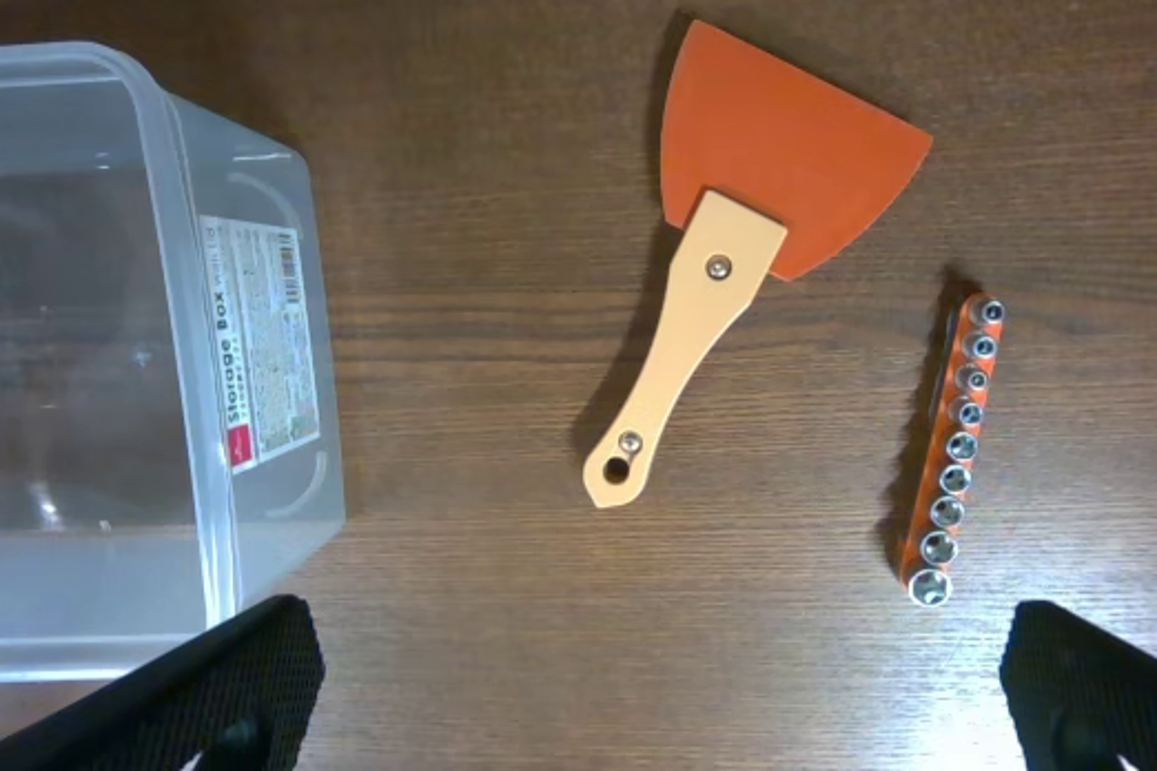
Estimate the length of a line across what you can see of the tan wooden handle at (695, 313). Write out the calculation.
True size ≈ 12.9 cm
Endpoints: (599, 507), (747, 209)
Apparent size = sqrt((747 - 599)^2 + (507 - 209)^2) = 333 px
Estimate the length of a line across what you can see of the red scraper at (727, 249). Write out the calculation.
True size ≈ 18.2 cm
Endpoints: (599, 507), (813, 79)
Apparent size = sqrt((813 - 599)^2 + (507 - 79)^2) = 479 px
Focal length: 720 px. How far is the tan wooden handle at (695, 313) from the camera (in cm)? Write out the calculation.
Depth = focal length * true size / apparent size = 720 * 12.9 / 333 = 27.9 cm
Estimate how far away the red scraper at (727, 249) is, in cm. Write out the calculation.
Depth = focal length * true size / apparent size = 720 * 18.2 / 479 = 27.4 cm
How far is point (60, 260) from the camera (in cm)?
30.9
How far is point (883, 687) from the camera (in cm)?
30.4
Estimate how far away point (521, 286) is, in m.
0.295
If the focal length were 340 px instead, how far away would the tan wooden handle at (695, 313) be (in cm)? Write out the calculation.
Depth = focal length * true size / apparent size = 340 * 12.9 / 333 = 13.2 cm
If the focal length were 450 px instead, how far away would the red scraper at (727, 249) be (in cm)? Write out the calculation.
Depth = focal length * true size / apparent size = 450 * 18.2 / 479 = 17.1 cm
